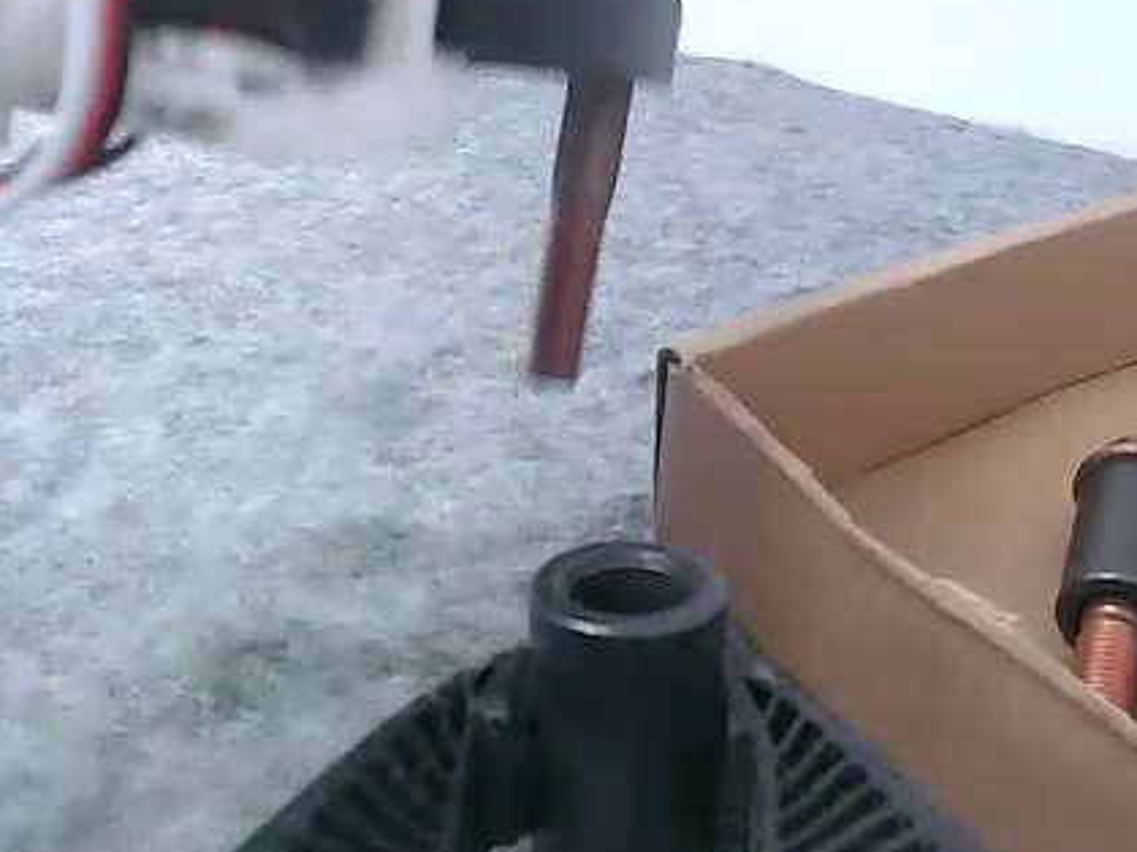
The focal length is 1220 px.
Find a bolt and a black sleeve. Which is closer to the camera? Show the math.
Bolt: pixel (592, 164), depth ≈ 17.5 cm
Black sleeve: pixel (620, 736), depth ≈ 10.7 cm
Depths: 10.7 < 17.5
Closer to the camera: black sleeve
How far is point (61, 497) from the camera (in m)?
0.23
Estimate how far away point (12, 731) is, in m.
0.18
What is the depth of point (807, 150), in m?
0.41
